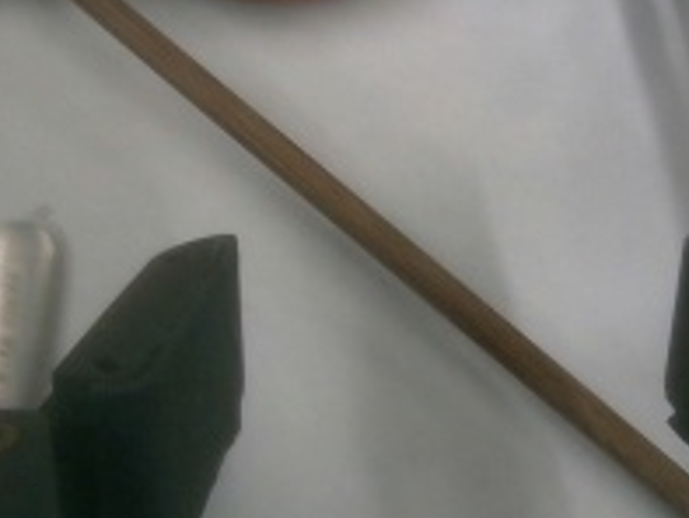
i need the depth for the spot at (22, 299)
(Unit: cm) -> about 13.4 centimeters
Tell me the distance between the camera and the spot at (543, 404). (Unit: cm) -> about 14.2 centimeters
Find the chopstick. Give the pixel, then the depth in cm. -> (347, 208), 13.9 centimeters
